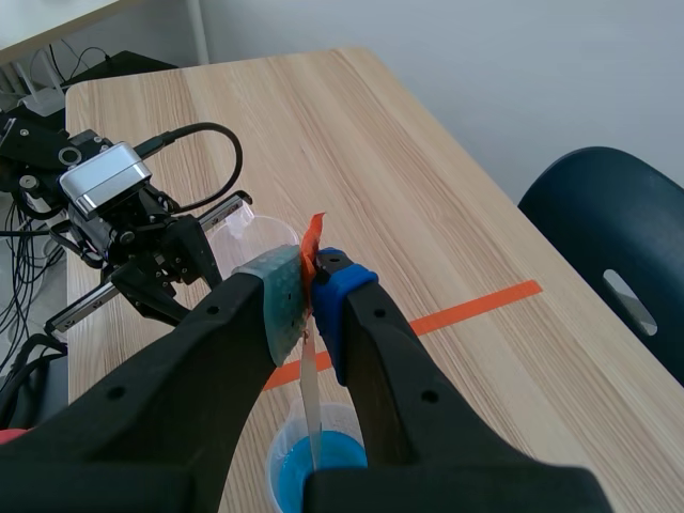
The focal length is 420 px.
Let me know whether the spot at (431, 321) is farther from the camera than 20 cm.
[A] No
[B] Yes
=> B
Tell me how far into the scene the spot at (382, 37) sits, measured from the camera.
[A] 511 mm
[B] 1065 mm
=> B
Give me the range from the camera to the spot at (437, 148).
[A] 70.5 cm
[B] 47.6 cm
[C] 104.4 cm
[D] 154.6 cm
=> A
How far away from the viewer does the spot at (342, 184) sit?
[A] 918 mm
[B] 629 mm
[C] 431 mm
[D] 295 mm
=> B
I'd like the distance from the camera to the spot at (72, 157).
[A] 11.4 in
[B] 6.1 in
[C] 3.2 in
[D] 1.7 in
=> A
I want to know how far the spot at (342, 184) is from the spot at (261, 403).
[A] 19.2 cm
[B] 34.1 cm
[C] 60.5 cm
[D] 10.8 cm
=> B
